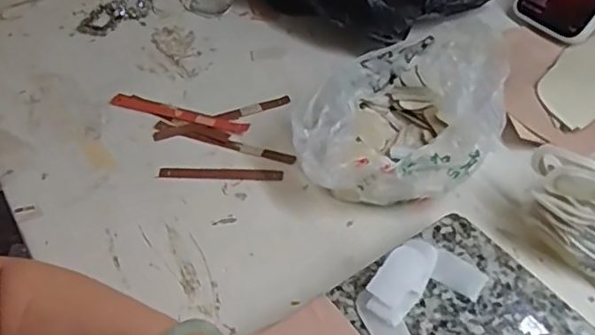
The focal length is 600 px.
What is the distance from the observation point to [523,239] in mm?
472

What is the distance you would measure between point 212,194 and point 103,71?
0.217 metres

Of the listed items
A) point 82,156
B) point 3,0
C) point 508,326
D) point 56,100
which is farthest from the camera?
point 3,0

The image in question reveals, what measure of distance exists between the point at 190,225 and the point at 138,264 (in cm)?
5.2

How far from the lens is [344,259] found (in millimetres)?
460

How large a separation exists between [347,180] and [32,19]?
454 mm

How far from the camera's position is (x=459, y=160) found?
47.3 cm

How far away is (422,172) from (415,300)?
0.110 m

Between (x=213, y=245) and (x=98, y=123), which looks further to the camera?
(x=98, y=123)

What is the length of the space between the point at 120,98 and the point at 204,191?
151mm

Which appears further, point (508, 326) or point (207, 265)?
point (207, 265)

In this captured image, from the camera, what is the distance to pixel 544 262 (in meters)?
0.460

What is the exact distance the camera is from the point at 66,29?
0.664 m

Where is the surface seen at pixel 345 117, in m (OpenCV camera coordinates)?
(0.038, -0.041, 0.495)

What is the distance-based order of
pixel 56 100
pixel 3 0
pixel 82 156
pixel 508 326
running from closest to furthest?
pixel 508 326
pixel 82 156
pixel 56 100
pixel 3 0

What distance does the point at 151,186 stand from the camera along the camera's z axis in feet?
1.669

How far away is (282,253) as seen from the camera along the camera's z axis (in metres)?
0.463

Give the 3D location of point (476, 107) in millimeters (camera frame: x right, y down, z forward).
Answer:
(133, -45, 474)

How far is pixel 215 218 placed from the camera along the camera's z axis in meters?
0.487

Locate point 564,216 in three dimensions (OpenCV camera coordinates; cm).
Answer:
(18.3, 3.5, 44.2)

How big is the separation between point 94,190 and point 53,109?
0.407 feet

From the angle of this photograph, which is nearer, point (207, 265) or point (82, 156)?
point (207, 265)

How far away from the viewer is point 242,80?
0.595 metres
